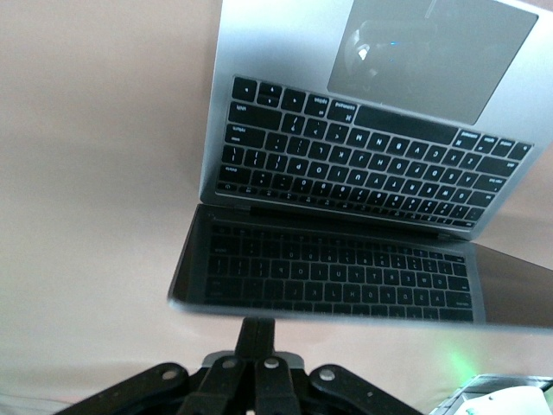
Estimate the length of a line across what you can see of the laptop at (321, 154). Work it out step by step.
Physical span: about 30.7 cm
Edge pixels: (204, 151), (532, 162)
Apparent span = sqrt((532 - 204)^2 + (162 - 151)^2) = 328 px
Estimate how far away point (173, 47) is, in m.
0.233
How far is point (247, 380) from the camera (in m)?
0.119
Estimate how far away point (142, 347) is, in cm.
44.0
